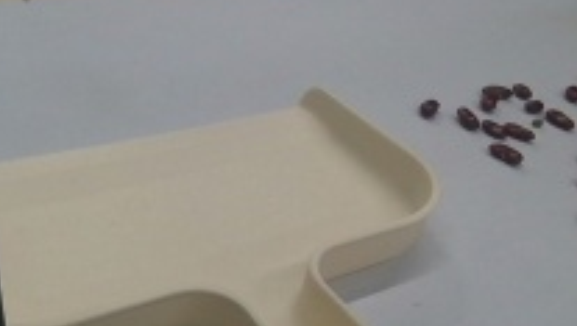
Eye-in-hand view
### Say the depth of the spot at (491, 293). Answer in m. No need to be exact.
0.20 m

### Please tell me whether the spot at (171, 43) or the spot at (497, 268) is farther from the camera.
the spot at (171, 43)

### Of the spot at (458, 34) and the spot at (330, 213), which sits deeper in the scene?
the spot at (458, 34)

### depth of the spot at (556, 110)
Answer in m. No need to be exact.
0.32 m

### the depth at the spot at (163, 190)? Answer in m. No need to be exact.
0.22 m

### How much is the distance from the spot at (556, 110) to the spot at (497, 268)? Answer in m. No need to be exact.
0.14 m

